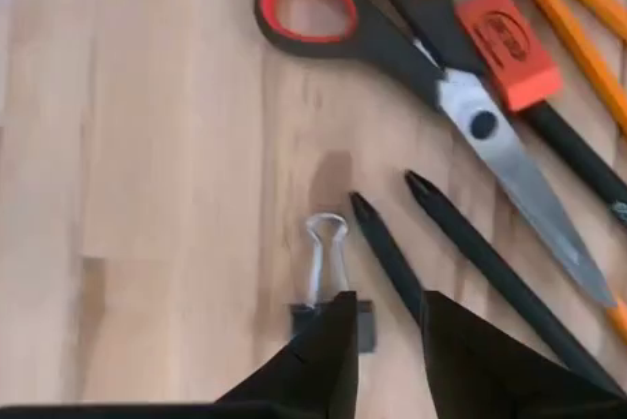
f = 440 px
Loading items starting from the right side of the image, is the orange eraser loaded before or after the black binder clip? before
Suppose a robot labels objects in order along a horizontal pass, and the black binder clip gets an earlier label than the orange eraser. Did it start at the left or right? left
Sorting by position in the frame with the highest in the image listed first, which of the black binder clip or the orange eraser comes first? the orange eraser
